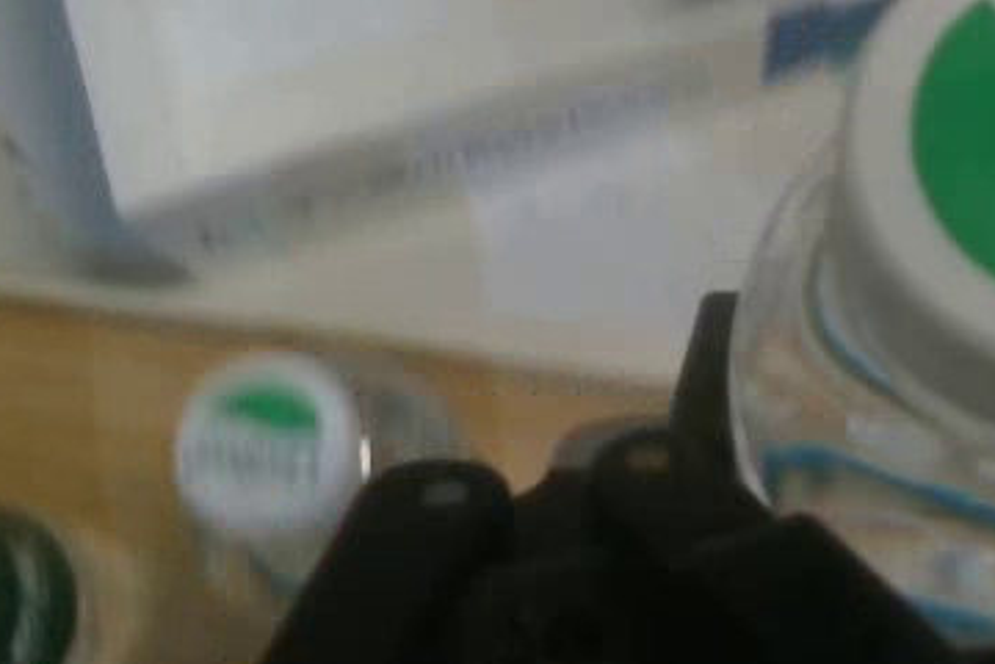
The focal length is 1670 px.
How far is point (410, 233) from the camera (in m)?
0.52
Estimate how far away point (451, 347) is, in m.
0.50
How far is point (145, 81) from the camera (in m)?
0.51
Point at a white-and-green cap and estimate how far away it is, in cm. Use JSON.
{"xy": [272, 471], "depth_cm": 30.4}
